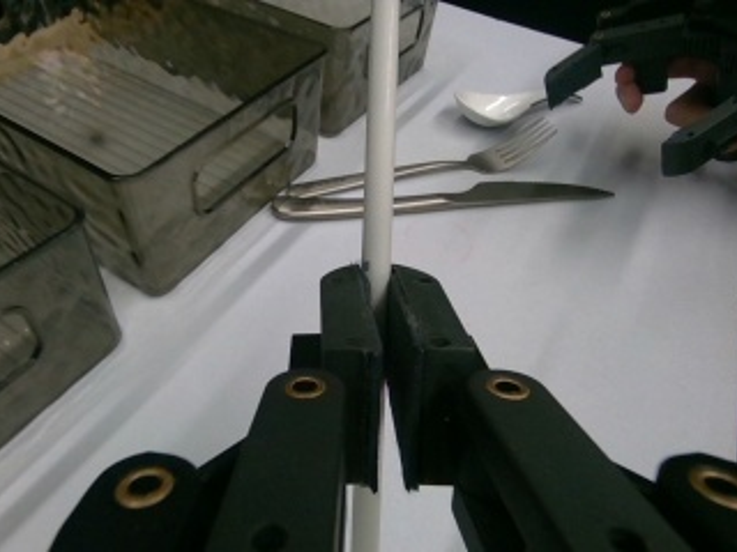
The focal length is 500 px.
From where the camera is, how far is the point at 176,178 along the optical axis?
0.692 feet

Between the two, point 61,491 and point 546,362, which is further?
point 546,362

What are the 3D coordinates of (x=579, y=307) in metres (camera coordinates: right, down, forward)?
(0.115, 0.017, 0.283)

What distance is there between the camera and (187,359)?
0.744 feet

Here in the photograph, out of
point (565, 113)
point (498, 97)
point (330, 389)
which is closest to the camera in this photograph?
point (330, 389)

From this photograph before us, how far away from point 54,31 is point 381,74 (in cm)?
38.6

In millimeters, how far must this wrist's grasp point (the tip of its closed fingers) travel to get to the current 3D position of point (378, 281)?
15

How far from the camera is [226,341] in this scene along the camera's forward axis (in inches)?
9.29

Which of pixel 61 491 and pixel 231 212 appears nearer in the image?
pixel 61 491

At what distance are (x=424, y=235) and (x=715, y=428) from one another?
0.171 m

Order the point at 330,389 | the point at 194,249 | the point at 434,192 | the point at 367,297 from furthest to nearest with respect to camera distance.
the point at 434,192
the point at 194,249
the point at 367,297
the point at 330,389

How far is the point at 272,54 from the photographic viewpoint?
0.301 meters

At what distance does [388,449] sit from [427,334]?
0.487 feet

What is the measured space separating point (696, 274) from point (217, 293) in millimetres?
280

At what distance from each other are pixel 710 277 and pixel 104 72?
44.3cm

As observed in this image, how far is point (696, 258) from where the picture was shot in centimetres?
32.1

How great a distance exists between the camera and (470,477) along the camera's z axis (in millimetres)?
73

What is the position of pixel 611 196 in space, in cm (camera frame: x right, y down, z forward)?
(16.4, -5.4, 35.1)

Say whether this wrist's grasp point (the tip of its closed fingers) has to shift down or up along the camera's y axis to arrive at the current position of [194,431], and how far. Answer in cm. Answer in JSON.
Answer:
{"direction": "down", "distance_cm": 5.8}

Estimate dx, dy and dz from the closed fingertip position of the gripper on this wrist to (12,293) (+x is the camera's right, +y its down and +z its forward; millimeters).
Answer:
(-121, -2, 45)

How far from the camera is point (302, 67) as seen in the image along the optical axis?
0.263m

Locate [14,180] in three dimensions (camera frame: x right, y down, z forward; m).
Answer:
(-0.140, -0.038, 0.187)

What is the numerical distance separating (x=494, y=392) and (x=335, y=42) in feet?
0.935

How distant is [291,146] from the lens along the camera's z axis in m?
0.291

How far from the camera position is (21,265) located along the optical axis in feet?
0.516

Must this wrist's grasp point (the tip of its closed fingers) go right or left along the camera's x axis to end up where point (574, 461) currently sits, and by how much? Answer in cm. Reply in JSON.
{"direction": "right", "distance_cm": 2.2}

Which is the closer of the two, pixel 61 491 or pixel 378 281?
pixel 378 281
